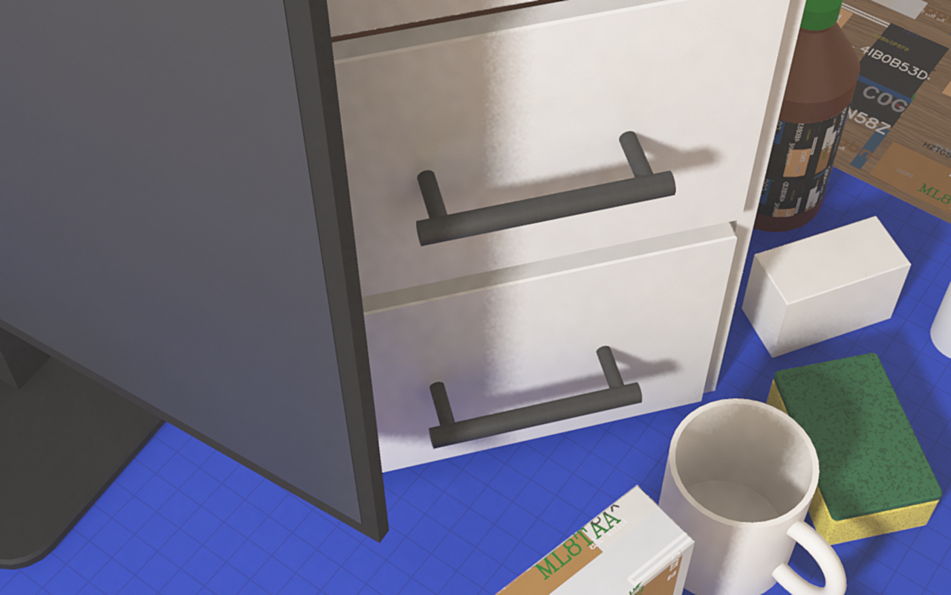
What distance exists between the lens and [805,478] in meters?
0.727

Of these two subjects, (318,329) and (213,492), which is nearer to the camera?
(318,329)

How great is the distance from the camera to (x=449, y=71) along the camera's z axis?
1.845 feet

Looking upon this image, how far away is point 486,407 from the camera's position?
2.516ft

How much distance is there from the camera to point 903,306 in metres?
0.874

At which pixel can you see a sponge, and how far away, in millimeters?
[858,448], 773 millimeters

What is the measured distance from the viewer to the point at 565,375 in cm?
76.2

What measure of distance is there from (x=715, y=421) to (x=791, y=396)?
7.0cm

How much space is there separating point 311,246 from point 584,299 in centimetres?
24.1

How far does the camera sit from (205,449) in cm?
81.6

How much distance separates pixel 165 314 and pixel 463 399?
198 mm

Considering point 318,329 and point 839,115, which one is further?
point 839,115

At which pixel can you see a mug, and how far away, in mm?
(749,485), 792 mm

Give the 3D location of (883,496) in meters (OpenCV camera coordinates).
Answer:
(0.216, 0.106, 0.755)

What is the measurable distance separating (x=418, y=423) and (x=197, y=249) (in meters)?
0.244

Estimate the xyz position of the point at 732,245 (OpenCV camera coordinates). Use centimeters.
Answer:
(12.8, -2.6, 70.5)

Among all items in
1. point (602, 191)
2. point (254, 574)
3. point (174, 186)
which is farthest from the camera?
point (254, 574)

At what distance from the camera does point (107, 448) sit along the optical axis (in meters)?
0.805

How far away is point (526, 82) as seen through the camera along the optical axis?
1.898ft
